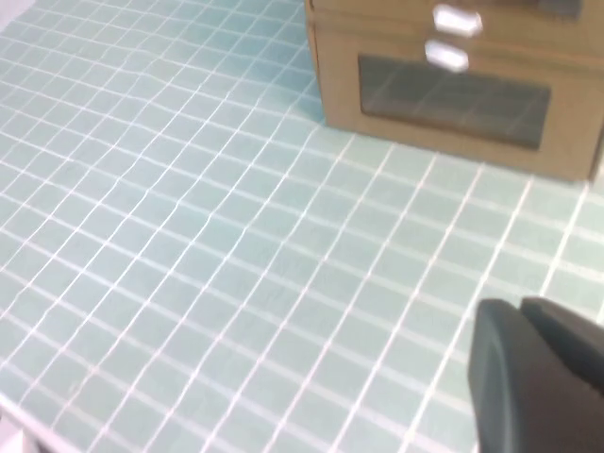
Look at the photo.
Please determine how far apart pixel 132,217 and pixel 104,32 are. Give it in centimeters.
approximately 30.5 centimeters

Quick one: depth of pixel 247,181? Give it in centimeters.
approximately 49.2 centimeters

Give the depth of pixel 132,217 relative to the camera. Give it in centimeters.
approximately 49.3 centimeters

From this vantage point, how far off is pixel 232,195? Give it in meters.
approximately 0.485 meters

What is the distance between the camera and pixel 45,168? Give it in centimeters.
approximately 55.4 centimeters

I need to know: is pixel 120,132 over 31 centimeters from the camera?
yes

